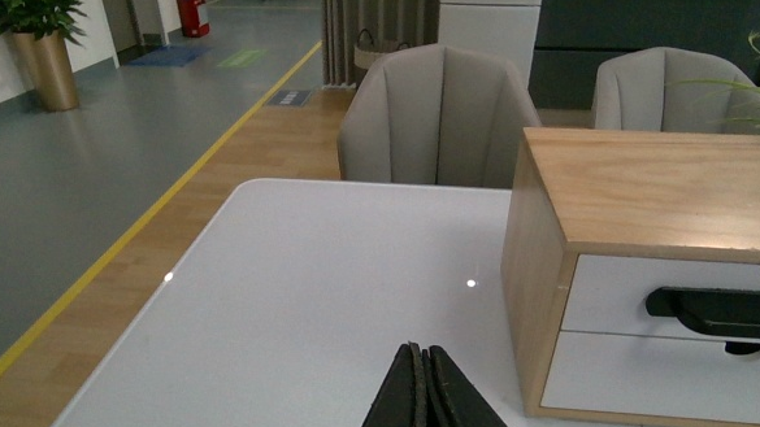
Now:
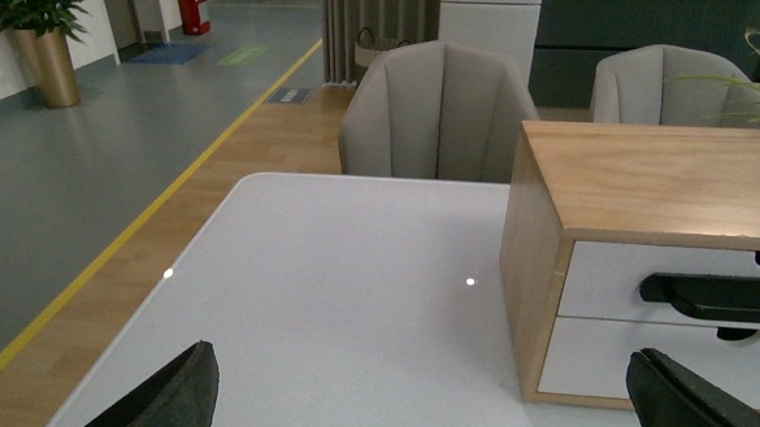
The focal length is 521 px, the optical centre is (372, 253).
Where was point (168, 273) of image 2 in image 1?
[167, 278]
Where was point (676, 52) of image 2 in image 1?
[678, 55]
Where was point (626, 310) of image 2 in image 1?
[632, 325]
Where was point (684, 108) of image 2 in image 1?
[686, 112]
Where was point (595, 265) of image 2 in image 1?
[600, 279]
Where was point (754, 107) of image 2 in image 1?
[758, 111]
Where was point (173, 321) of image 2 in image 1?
[169, 332]
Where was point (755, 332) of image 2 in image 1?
out of view
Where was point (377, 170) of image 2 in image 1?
[377, 175]
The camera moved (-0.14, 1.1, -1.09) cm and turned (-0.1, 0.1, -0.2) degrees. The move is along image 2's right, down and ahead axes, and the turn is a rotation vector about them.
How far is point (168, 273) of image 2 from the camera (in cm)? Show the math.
In image 1: (167, 278)
Lens distortion: small
With the camera's turn undone = (167, 278) rotated by (0.1, -0.1, 0.2) degrees = (166, 276)
Parallax in y = 276 − 273 = 3 px, too small to triangulate
Estimated depth ≈ 73.4 cm
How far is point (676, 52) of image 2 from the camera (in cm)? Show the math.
In image 1: (678, 55)
Lens distortion: small
With the camera's turn undone = (678, 55) rotated by (0.1, -0.1, 0.2) degrees = (678, 55)
Parallax in y = 55 − 52 = 3 px, too small to triangulate
Estimated depth ≈ 124.9 cm
